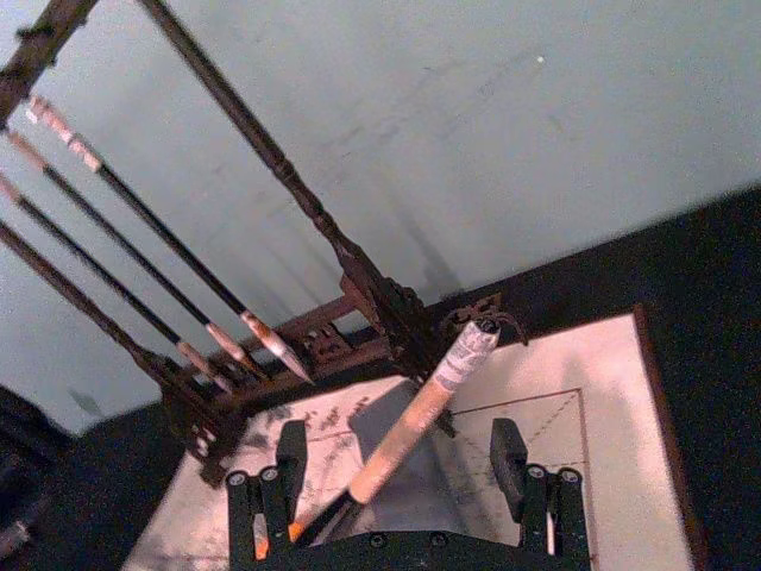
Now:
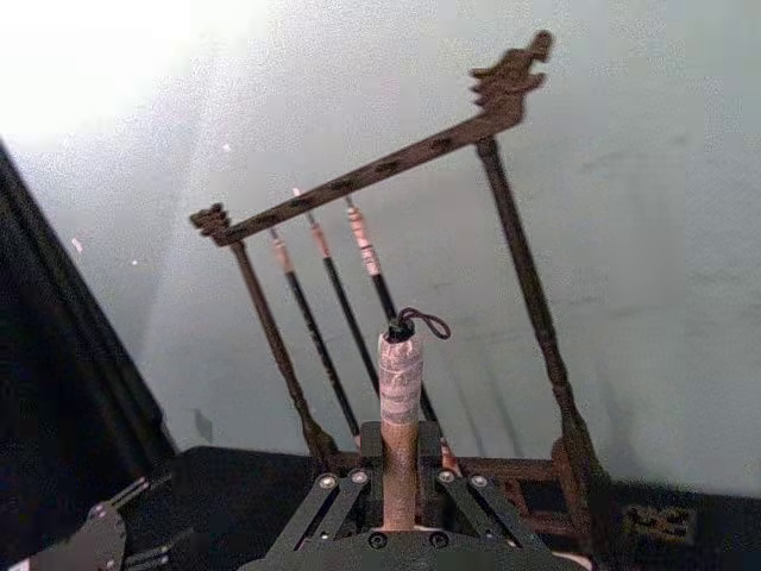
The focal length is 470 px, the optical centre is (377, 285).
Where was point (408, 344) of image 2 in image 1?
moved
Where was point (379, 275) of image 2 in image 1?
[104, 166]
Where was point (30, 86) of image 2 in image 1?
out of view
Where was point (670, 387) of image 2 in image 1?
[450, 192]
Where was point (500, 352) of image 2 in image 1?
[303, 216]
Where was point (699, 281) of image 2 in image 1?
[433, 76]
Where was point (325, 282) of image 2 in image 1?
[115, 208]
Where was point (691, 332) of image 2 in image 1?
[446, 131]
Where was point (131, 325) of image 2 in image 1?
out of view
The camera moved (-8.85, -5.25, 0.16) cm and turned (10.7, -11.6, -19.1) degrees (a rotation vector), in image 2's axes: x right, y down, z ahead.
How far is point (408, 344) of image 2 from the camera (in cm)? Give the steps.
In image 1: it moved, so can't triangulate
Estimated depth ≈ 13.2 cm
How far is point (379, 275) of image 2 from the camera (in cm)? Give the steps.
In image 1: (104, 166)
Lens distortion: small
With the camera's turn undone = (104, 166) rotated by (-10.7, 11.6, 19.1) degrees = (259, 203)
Shift in x = 259 − 379 = -120 px
Pixels from centre = 259 − 377 = -118 px
Depth = (focal length × move right − pixels from centre × move ahead) ÷ shift = (470 × (-8.85) − (-118) × 0.16) ÷ (-120) = (-4159.5 − (-18.88)) ÷ (-120) = -4140.62 ÷ (-120) = 34.5 cm
